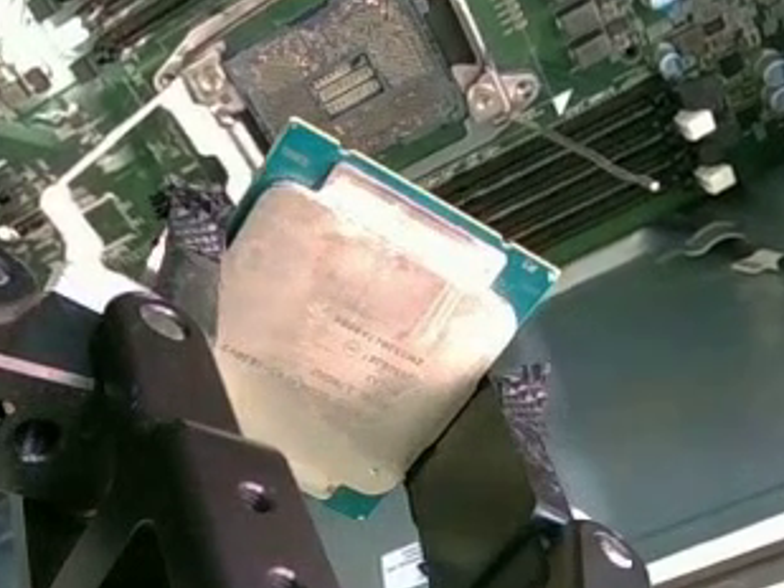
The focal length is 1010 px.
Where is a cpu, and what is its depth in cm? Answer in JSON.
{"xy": [366, 330], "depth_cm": 14.2}
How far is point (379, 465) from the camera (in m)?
0.154
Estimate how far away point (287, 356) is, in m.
0.143
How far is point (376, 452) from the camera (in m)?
0.152
